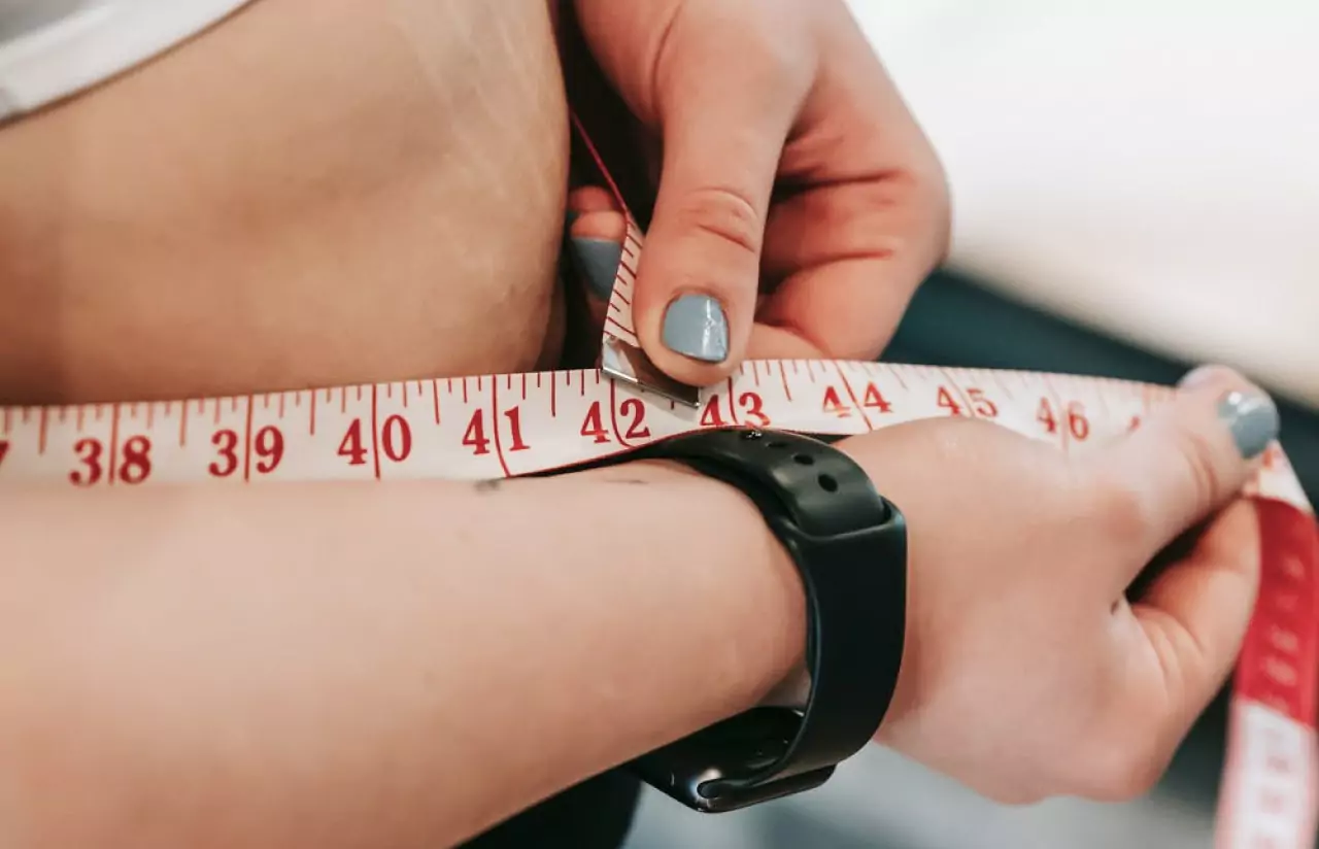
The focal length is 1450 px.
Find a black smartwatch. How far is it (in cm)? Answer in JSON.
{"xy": [837, 620], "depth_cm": 26.0}
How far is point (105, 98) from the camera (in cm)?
24.9
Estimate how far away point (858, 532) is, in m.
0.263
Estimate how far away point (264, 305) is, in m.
0.270
